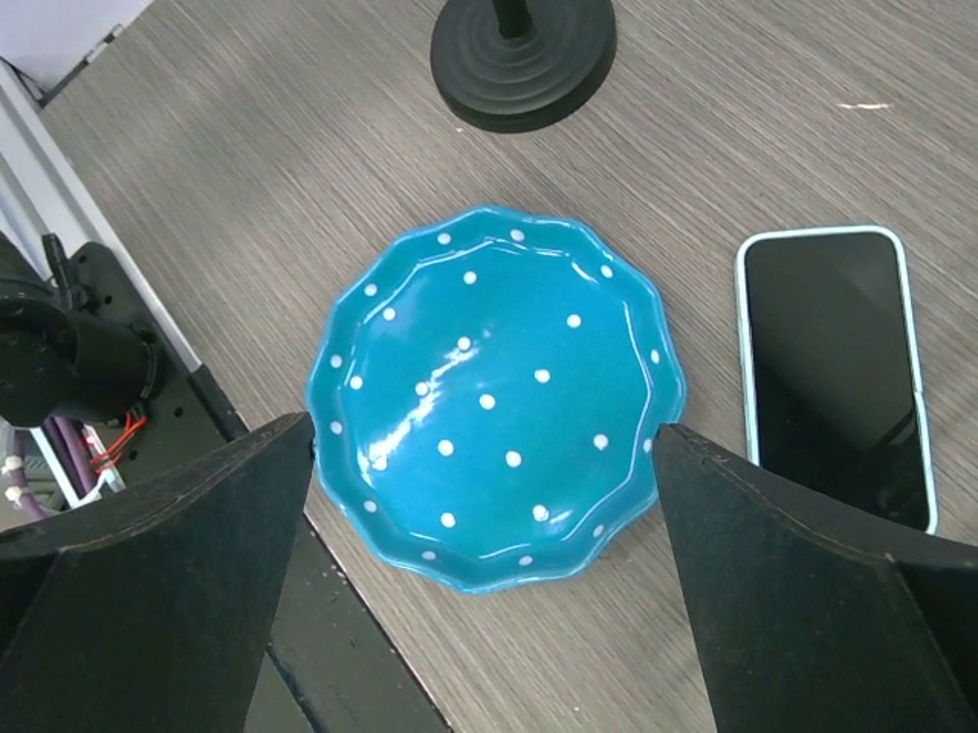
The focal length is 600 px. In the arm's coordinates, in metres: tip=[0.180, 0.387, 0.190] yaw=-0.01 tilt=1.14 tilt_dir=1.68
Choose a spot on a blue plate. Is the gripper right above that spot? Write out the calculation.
Blue plate: at (497, 377)
Where the gripper would land: (566, 477)
Offset right in the picture ≈ -0.036 m
Offset up in the picture ≈ 0.052 m
Picture right, in the arm's axes = (cos(yaw), sin(yaw)) = (cos(-0.01), sin(-0.01)) = (1.000, -0.010)
Picture up, in the arm's axes = (-sin(yaw), cos(yaw)) = (0.010, 1.000)
Move = offset right · picture right + offset up · picture up = -0.036 · (1.000, -0.010) + 0.052 · (0.010, 1.000) = (-0.035, 0.052) m
New position = tip + move = (0.180, 0.387) + (-0.035, 0.052) = (0.145, 0.439) m
Length of the move = √((-0.035)² + 0.052²) = 0.063 m
Lined up (within 0.02 m)? 0.063 ≥ 0.02, so no
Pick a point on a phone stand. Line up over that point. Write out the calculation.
Phone stand: at (517, 64)
Where the gripper would land: (566, 477)
Offset right in the picture ≈ -0.019 m
Offset up in the picture ≈ 0.232 m
Picture right, in the arm's axes = (cos(yaw), sin(yaw)) = (cos(-0.01), sin(-0.01)) = (1.000, -0.010)
Picture up, in the arm's axes = (-sin(yaw), cos(yaw)) = (0.010, 1.000)
Move = offset right · picture right + offset up · picture up = -0.019 · (1.000, -0.010) + 0.232 · (0.010, 1.000) = (-0.017, 0.232) m
New position = tip + move = (0.180, 0.387) + (-0.017, 0.232) = (0.163, 0.619) m
Length of the move = √((-0.017)² + 0.232²) = 0.233 m
Lined up before moving (within 0.02 m)? 0.233 ≥ 0.02, so no
